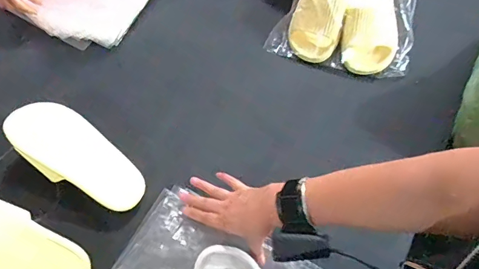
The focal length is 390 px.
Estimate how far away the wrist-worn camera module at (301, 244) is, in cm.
49.1
